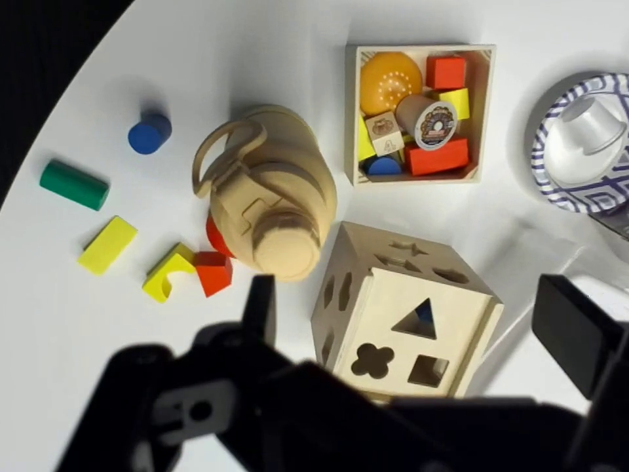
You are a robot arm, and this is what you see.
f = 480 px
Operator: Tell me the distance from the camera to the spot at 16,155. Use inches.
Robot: 45.9
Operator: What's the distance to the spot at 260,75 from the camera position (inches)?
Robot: 19.3
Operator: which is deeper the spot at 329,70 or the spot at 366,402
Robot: spot at 329,70
